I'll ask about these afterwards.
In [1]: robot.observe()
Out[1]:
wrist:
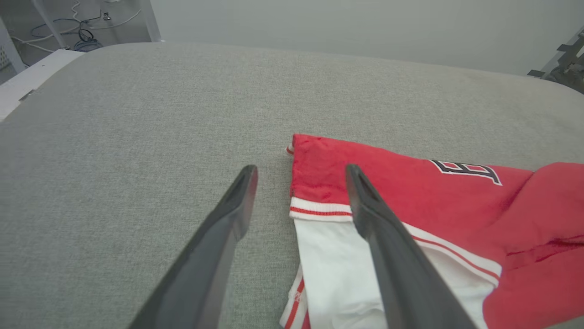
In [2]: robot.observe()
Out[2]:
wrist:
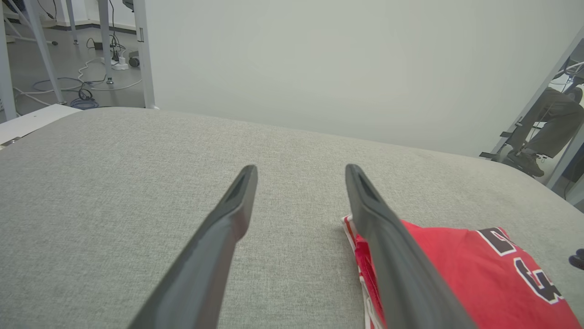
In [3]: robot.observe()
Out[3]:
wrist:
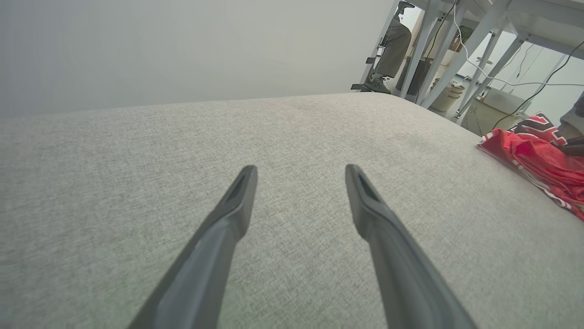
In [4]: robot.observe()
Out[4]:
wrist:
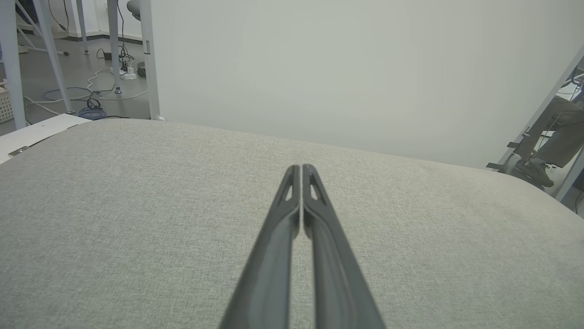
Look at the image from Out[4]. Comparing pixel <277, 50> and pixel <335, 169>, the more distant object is pixel <277, 50>.
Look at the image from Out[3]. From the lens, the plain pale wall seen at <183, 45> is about 40.9 centimetres away.
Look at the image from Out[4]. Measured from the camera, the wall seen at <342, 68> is 61.0 centimetres away.
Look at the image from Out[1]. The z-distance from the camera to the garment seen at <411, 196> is 19.7 centimetres.
